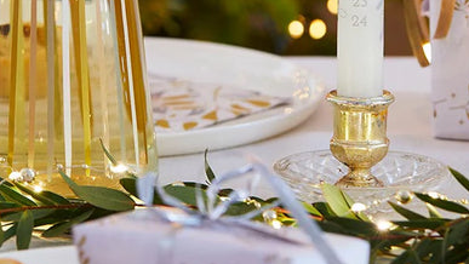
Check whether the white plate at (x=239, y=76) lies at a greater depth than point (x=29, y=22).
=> yes
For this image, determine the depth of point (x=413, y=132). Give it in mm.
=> 1095 millimeters
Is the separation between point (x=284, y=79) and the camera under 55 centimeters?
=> no
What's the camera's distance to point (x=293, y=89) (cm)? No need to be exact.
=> 113 centimeters
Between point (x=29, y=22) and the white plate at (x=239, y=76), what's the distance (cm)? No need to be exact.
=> 26 centimeters
